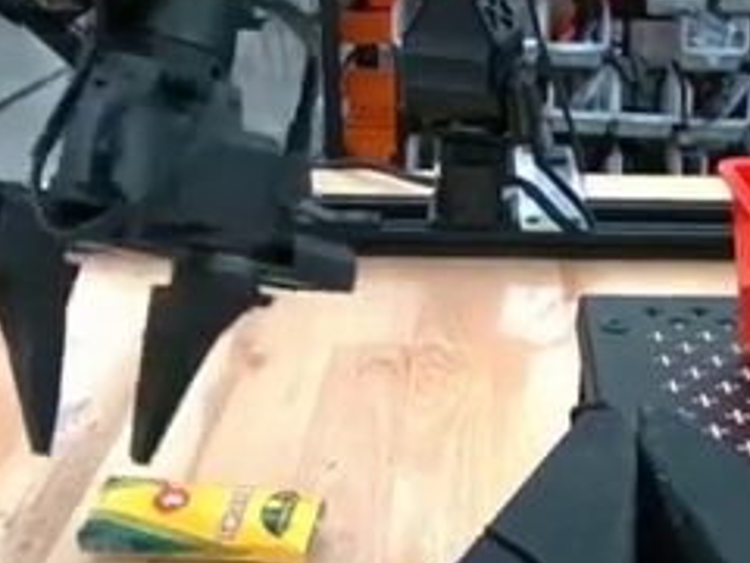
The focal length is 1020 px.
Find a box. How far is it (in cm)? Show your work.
Pixel: (201, 520)
Opposite edges: (88, 512), (315, 530)
Apparent size = √((315 - 88)² + (530 - 512)²) = 228 px
Actual size ≈ 9.6 cm
Depth = focal length · actual size / apparent size = 1020 · 9.6 / 228 = 42.9 cm
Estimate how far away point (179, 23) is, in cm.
36.8
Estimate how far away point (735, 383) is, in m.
0.299
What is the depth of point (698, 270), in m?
0.704
